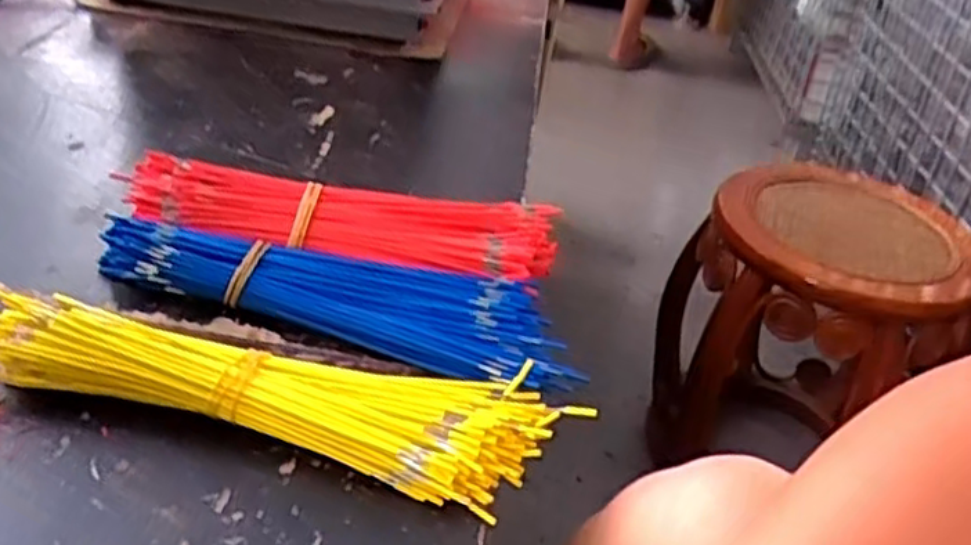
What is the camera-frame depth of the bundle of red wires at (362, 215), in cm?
55.1
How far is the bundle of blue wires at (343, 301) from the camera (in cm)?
49.5
